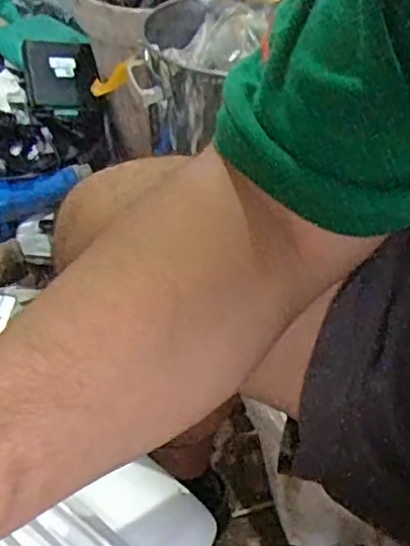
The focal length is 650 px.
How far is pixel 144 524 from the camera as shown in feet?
1.207

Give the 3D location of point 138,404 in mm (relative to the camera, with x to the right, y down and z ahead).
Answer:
(-28, 56, 264)

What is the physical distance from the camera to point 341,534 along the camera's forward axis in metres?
0.697

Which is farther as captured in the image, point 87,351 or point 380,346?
point 380,346

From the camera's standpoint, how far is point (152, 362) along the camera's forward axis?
0.264m

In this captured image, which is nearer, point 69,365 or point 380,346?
point 69,365

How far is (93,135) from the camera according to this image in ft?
4.051

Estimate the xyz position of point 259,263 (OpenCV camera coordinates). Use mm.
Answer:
(25, -3, 290)

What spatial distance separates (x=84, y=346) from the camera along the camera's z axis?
249 millimetres

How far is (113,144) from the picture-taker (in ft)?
4.141

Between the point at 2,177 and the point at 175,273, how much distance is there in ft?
3.084

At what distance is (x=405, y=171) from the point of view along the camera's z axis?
27.5 centimetres

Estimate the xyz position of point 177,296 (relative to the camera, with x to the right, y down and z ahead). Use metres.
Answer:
(-0.011, 0.011, 0.267)

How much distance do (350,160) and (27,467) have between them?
177 millimetres

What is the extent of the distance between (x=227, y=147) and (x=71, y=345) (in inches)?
4.65

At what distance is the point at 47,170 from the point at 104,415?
0.976m

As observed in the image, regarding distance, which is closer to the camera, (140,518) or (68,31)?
(140,518)

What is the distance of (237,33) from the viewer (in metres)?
0.877

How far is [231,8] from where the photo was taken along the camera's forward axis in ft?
3.074

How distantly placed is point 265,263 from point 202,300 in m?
0.037

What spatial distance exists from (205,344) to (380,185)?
102 millimetres

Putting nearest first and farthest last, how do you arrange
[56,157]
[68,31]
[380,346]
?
1. [380,346]
2. [56,157]
3. [68,31]

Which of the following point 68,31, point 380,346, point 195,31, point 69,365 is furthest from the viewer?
point 68,31
